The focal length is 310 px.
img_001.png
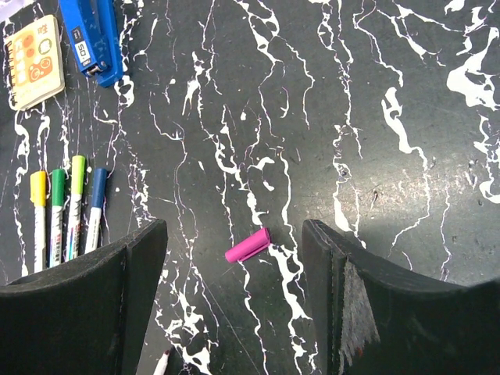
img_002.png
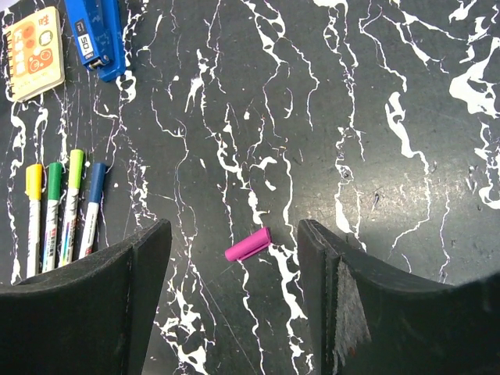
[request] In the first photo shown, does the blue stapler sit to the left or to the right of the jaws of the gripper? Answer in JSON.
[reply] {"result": "left"}
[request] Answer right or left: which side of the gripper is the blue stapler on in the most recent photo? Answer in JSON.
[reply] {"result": "left"}
